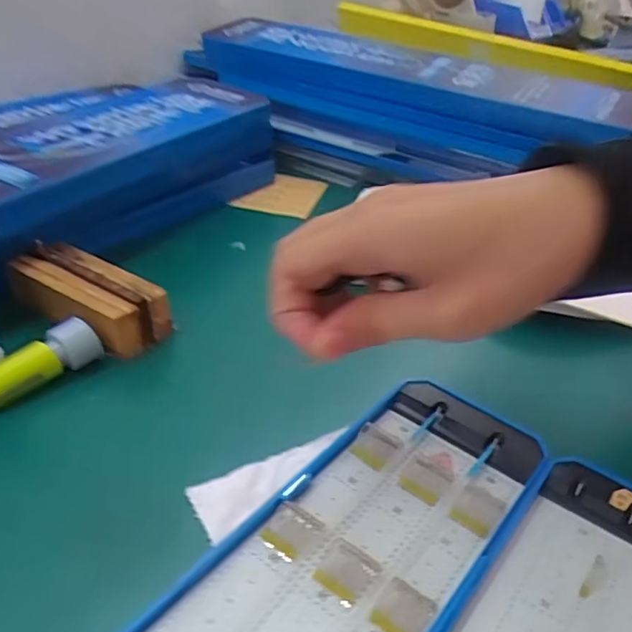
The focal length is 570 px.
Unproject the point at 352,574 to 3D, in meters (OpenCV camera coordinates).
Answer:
(0.015, 0.105, 0.224)

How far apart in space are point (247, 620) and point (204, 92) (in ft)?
1.527

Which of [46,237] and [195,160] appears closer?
[46,237]

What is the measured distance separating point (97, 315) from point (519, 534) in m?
0.247

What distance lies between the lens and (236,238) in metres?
0.471

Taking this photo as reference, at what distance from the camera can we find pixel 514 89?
0.507m

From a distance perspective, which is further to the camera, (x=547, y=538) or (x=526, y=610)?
(x=547, y=538)

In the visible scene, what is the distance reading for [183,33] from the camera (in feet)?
2.320

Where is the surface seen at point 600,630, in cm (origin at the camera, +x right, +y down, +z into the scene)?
(11.1, 12.3, 20.1)

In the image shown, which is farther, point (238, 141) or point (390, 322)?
point (238, 141)

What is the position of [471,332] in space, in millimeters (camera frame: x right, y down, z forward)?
(57, 6, 201)

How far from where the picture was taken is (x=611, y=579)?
218mm

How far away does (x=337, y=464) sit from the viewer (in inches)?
10.65

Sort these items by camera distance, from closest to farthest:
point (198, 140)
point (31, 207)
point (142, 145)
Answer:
point (31, 207), point (142, 145), point (198, 140)

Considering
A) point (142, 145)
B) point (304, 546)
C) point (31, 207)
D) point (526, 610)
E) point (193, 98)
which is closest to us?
point (526, 610)

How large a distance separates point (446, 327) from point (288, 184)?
1.303 feet

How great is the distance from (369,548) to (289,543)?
1.31 inches

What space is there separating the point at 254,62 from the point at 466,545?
533 mm

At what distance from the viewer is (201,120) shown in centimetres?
49.0

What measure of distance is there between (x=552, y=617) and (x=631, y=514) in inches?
2.69

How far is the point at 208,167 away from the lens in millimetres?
497

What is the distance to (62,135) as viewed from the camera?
0.425 meters

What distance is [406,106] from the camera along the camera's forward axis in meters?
0.538
